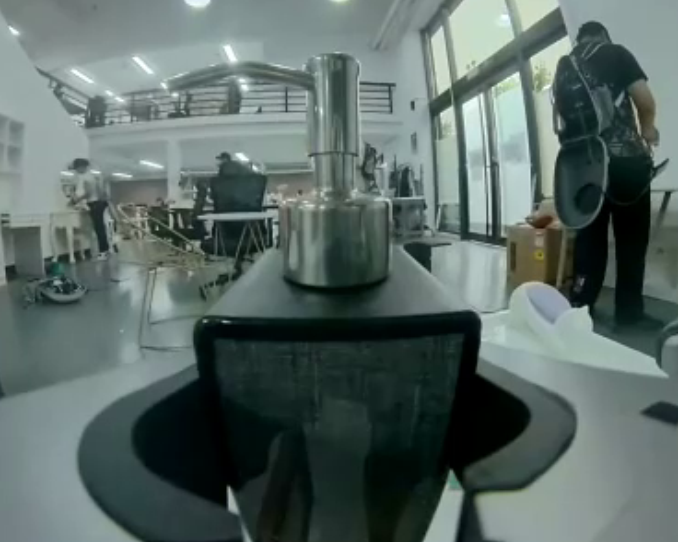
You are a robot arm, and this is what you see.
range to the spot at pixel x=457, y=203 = 14.8 feet.
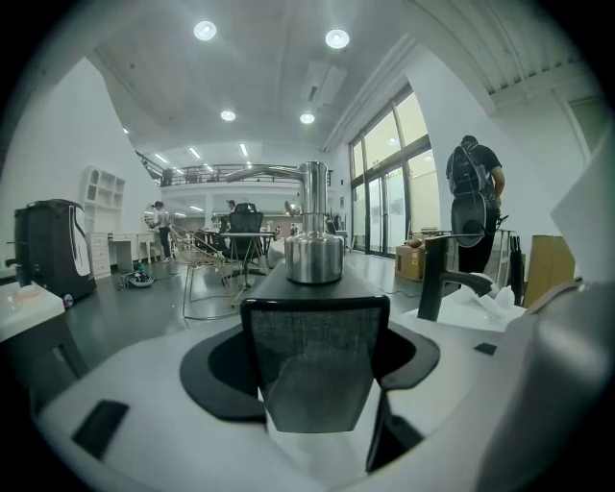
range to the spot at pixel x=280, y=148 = 16.2 feet.
